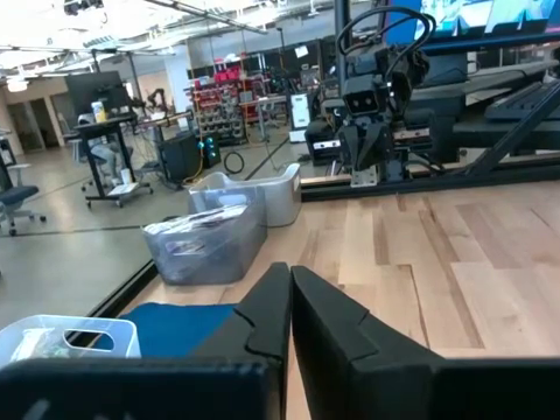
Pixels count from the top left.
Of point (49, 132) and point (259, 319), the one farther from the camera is point (49, 132).
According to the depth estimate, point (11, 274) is two hundred twenty-four centimetres from the camera.
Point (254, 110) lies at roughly four hundred forty-two centimetres from the camera.
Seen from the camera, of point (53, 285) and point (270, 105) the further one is point (270, 105).
